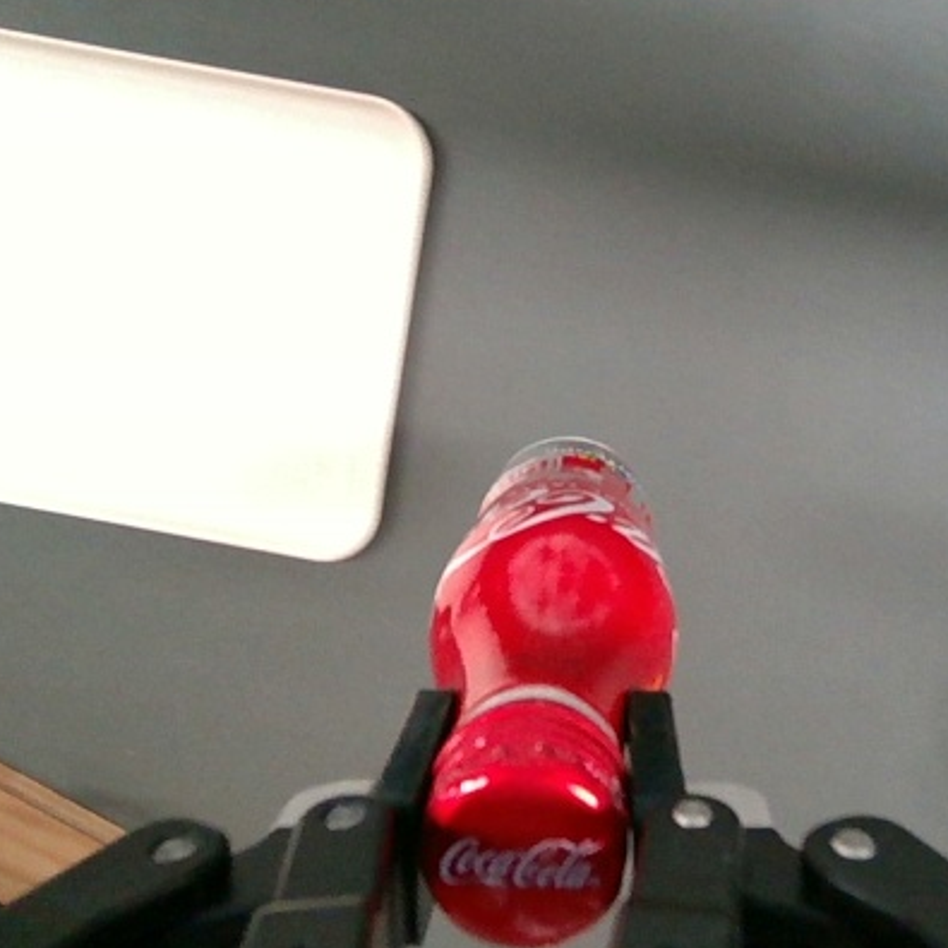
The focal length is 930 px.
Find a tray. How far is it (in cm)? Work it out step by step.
Pixel: (73, 267)
Endpoints: (48, 510), (132, 52)
Size in the image = sqrt((132 - 48)**2 + (510 - 52)**2) = 466 px
Physical size ~ 26.7 cm
Depth = focal length * physical size / size in the image = 930 * 26.7 / 466 = 53.3 cm
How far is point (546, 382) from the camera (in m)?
0.533
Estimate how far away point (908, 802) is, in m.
0.578
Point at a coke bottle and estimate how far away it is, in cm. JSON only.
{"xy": [550, 613], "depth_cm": 15.3}
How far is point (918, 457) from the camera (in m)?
0.540
